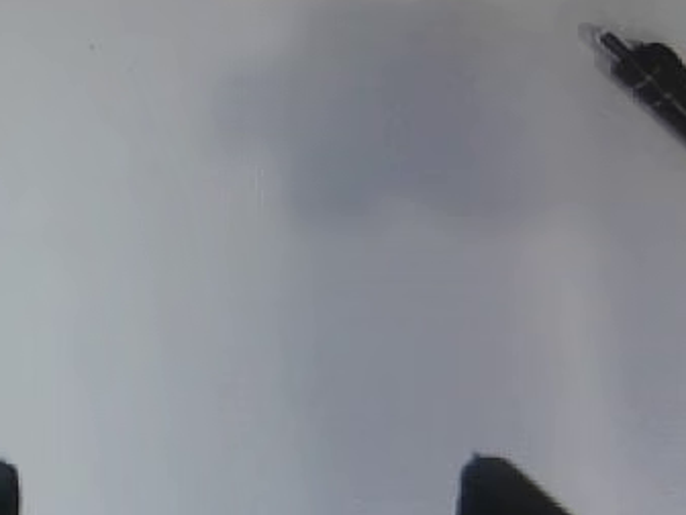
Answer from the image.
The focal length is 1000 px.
Could you estimate how far the point at x=252, y=424 is from the camera?
Answer: Roughly 287mm.
I'd like the distance from the camera to the point at x=542, y=158.
Answer: Roughly 308mm.
Tell me the distance between the camera and the point at x=7, y=172.
Answer: Roughly 276mm.
the depth at the point at x=174, y=66?
Answer: Roughly 287mm.
